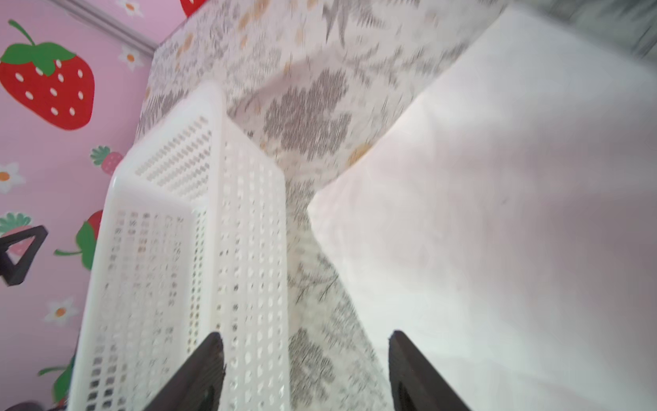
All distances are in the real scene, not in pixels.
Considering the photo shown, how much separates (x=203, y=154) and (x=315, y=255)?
0.157m

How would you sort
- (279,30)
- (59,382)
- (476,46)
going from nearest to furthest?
1. (476,46)
2. (279,30)
3. (59,382)

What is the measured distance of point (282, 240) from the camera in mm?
251

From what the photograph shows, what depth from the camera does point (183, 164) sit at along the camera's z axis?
292 mm

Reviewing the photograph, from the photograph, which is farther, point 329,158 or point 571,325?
point 329,158

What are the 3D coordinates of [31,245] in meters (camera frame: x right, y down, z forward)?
(-0.410, 0.052, 0.333)

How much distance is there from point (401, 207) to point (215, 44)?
0.444 metres

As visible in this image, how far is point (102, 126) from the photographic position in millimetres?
639

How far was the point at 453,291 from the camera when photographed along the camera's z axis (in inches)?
6.74

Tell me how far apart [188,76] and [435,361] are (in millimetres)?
576

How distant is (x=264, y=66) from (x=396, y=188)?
25.2 centimetres

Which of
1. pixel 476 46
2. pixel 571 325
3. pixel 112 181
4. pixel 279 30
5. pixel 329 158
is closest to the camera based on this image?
pixel 571 325

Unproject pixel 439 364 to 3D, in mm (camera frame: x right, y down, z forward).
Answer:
(66, 90, 169)

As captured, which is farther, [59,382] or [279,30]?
[59,382]

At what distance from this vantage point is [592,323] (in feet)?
0.449

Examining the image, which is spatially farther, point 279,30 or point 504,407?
point 279,30

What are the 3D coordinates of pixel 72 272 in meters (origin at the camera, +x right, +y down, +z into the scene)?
(-0.628, 0.155, 0.603)

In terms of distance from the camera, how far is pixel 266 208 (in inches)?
9.16

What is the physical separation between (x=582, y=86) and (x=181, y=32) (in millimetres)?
707

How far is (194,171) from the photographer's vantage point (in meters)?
0.304

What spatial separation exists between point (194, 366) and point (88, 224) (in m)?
0.791

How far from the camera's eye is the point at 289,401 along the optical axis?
223 millimetres

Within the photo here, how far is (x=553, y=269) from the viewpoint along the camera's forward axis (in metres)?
0.147
